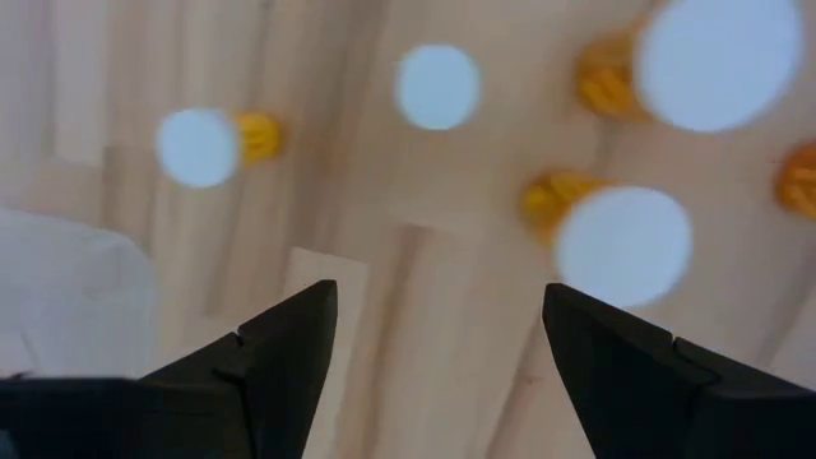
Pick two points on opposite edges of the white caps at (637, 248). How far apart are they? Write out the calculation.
Physical size ≈ 4.7 cm
Endpoints: (567, 218), (685, 269)
Apparent size = √((685 − 567)² + (269 − 218)²) = 129 px
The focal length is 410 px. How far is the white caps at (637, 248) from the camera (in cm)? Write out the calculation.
Depth = focal length × physical size / apparent size = 410 × 4.7 / 129 = 14.9 cm
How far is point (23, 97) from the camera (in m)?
0.185
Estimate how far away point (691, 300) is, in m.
0.226
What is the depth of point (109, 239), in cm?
20.6
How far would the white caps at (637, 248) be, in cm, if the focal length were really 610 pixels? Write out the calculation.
Depth = focal length × physical size / apparent size = 610 × 4.7 / 129 = 22.2 cm
